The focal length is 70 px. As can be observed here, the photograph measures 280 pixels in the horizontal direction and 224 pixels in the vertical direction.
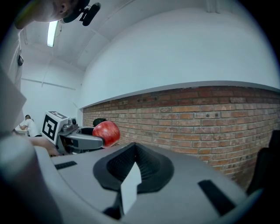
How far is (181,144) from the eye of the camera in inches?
18.30

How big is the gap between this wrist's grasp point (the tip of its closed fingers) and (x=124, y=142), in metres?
0.787

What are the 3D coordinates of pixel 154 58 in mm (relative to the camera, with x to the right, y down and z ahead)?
(142, -480, 495)

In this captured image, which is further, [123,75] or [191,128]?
[123,75]

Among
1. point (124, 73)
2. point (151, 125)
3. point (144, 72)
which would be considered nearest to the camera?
point (144, 72)

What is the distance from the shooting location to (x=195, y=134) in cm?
41.5

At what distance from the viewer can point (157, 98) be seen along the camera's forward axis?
0.612m

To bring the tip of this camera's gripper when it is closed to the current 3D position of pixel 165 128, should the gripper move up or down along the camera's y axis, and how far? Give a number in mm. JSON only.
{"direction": "down", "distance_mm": 92}

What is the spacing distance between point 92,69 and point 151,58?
172.3cm

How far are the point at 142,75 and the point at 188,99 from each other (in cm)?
44.2

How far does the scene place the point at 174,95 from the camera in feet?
1.737

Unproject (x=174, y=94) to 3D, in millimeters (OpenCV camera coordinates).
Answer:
(310, -148, 531)

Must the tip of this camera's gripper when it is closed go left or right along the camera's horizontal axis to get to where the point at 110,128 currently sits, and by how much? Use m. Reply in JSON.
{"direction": "left", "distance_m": 0.068}

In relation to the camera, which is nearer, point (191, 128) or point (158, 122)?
point (191, 128)

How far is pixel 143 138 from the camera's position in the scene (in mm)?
660

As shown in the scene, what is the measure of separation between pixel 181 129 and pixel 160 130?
7.03 inches

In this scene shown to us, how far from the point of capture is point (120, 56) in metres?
0.753

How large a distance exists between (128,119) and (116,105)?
0.952 feet

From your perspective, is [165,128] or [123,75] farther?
[123,75]

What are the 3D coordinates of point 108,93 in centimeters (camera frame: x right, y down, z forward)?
(-40.3, -24.0, 81.2)

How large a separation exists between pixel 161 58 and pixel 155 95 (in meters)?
0.333

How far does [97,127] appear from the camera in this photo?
157 millimetres

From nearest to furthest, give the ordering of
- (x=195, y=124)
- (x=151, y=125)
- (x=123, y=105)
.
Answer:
1. (x=195, y=124)
2. (x=151, y=125)
3. (x=123, y=105)

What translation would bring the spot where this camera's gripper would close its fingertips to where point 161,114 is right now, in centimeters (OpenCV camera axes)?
(21.7, -2.8, 47.5)

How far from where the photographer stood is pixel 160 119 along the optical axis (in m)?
0.584

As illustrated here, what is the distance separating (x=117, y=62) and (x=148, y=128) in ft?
3.111

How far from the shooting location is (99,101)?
3.070ft
